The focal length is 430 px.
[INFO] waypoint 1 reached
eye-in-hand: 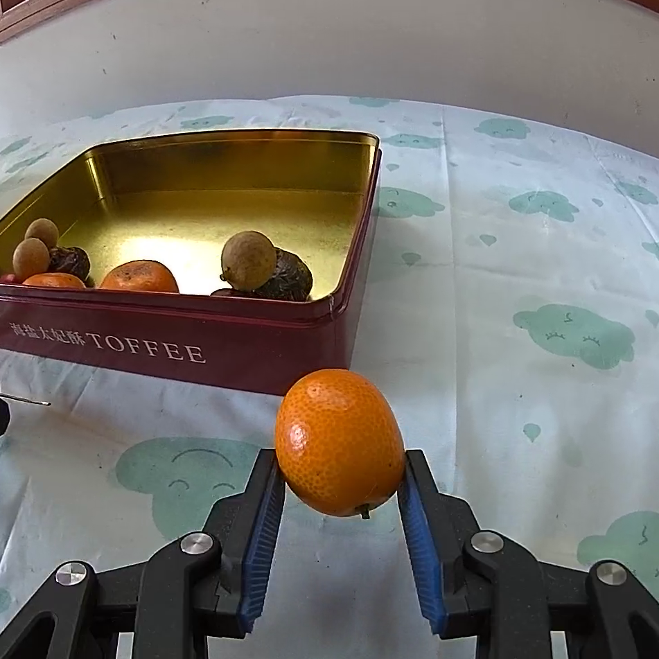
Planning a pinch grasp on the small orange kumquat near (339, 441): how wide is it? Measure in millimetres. 34
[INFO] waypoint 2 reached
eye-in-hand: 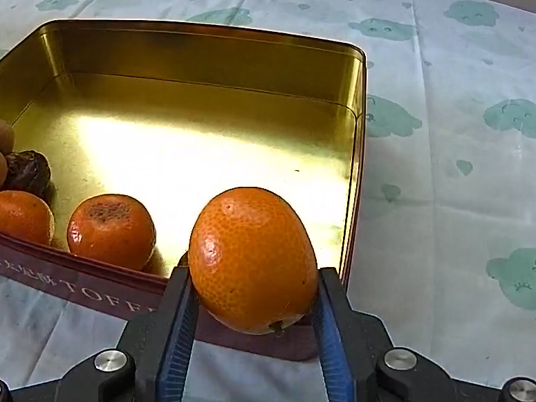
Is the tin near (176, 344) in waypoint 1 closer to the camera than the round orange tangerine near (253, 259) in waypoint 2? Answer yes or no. no
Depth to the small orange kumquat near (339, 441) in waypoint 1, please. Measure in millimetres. 101
